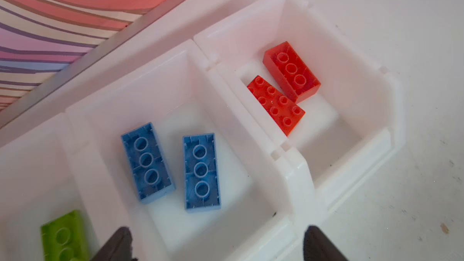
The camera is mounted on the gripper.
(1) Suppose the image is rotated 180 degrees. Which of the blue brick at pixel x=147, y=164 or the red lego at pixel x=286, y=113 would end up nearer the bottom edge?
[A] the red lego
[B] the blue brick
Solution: [A]
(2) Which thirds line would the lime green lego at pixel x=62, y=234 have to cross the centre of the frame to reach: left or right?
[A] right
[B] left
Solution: [A]
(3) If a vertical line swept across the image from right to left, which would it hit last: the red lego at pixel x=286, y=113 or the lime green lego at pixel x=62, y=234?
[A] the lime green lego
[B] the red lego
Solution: [A]
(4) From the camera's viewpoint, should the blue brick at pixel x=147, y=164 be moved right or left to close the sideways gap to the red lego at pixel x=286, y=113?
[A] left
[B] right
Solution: [B]
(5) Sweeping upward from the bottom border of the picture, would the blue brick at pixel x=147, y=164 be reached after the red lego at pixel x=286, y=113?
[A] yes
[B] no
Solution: [B]
